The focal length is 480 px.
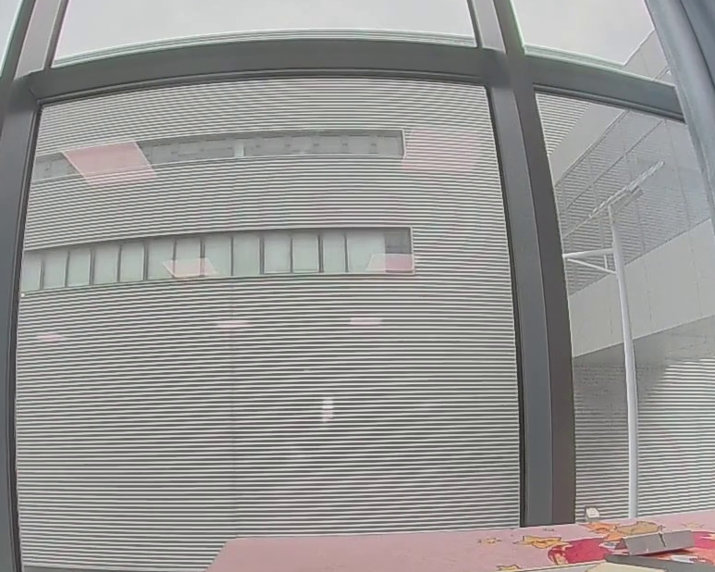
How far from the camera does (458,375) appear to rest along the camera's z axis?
121.0 cm

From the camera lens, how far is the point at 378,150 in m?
1.359

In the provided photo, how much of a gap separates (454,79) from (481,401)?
92.8 cm

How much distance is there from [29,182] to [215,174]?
0.555 meters

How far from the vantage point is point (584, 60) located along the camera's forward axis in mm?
1524

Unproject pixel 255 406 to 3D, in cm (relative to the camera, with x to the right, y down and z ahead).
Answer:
(-24.7, 28.7, 113.3)

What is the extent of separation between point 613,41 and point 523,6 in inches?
12.83

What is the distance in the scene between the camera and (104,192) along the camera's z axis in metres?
1.255

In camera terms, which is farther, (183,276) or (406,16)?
(406,16)

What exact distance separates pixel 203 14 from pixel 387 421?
1340mm

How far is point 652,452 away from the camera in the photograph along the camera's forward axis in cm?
118.1

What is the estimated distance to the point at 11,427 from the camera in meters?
1.038

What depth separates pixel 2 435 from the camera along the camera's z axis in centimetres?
99.9

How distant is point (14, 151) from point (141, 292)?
56.6 cm

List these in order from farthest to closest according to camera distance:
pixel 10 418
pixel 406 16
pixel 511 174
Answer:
1. pixel 406 16
2. pixel 511 174
3. pixel 10 418

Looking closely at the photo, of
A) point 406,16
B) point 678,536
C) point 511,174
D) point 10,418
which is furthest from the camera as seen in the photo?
point 406,16

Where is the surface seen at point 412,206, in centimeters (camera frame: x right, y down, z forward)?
(14.6, -21.1, 132.2)

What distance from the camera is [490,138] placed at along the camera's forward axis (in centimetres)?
141.1

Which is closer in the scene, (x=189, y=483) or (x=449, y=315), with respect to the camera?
(x=189, y=483)

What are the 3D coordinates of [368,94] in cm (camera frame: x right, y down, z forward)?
(3.6, -54.8, 140.6)

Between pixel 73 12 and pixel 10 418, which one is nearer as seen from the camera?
pixel 10 418

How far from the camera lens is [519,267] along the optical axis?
1.262 meters

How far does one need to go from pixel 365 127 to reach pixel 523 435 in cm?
92.3
